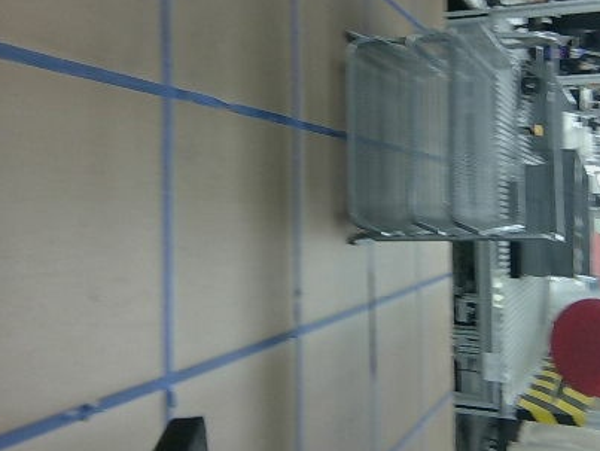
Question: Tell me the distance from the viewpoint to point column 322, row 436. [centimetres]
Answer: Looks like 88.4 cm.

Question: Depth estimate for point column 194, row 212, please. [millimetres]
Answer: I'd estimate 627 mm.

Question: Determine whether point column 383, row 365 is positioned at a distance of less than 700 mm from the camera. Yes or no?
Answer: No.

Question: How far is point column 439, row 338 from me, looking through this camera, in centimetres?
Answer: Point column 439, row 338 sits about 138.3 cm away.

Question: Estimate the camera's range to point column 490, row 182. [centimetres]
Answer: Point column 490, row 182 sits about 95.9 cm away.

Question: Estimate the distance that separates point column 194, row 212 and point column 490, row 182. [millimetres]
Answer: Around 495 mm, point to point.

